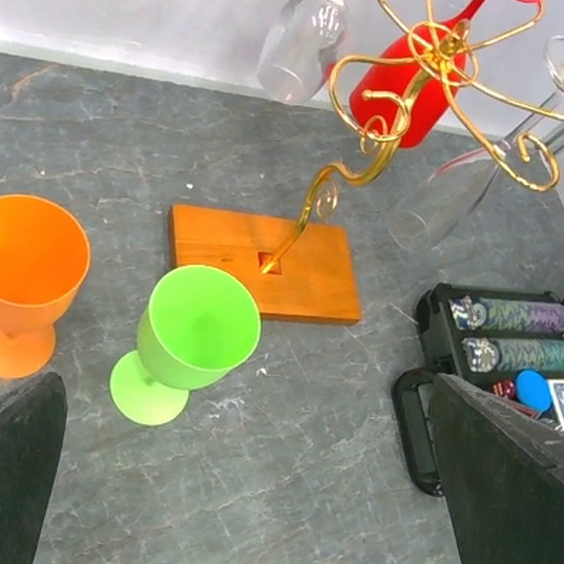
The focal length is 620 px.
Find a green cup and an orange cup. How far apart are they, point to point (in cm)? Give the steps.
Green cup: at (201, 321), depth ≈ 48.9 cm
Orange cup: at (24, 245), depth ≈ 45.5 cm
Difference in the image plane ≈ 14.0 cm
Depth difference = 48.9 - 45.5 = 3.4 cm
Total distance = sqrt(difference in the image plane^2 + depth difference^2) = sqrt(14.0^2 + 3.4^2) = 14.4 cm
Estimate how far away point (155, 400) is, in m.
0.572
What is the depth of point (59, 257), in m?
0.453
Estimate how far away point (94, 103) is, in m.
0.687
